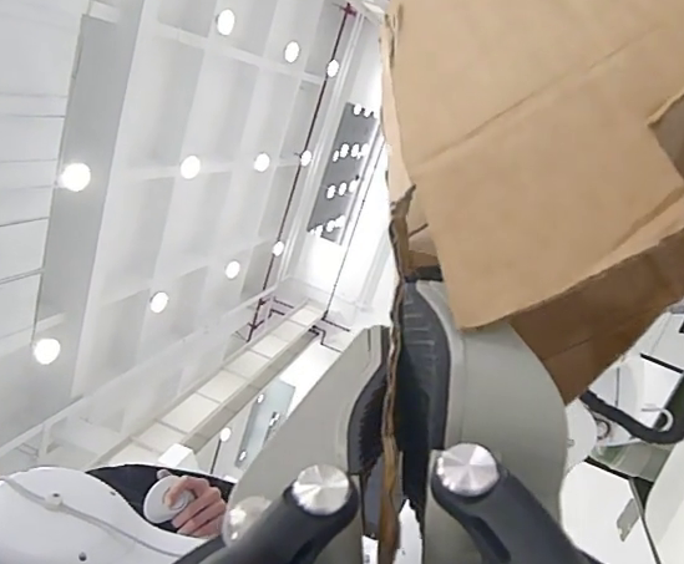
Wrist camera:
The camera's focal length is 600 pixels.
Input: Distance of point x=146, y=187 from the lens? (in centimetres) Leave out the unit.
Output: 543
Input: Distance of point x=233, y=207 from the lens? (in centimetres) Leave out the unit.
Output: 663
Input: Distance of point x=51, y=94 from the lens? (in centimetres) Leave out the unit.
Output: 428
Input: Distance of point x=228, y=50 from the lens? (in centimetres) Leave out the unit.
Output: 589
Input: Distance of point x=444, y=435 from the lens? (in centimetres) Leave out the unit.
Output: 10
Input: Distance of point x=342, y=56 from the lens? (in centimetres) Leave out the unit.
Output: 743
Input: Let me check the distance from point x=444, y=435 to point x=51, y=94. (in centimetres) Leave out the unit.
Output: 479
